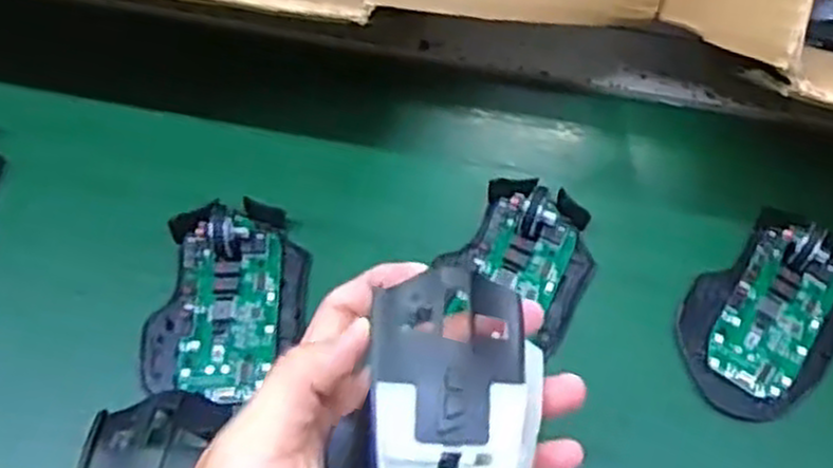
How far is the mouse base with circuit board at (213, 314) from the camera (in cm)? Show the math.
Edges: (224, 203), (224, 406)
Real span ≈ 10.1 cm
Span in the image = 406 - 203 = 203 px
Focal length ≈ 830 px
Depth = focal length × real span / span in the image = 830 × 10.1 / 203 = 41.3 cm
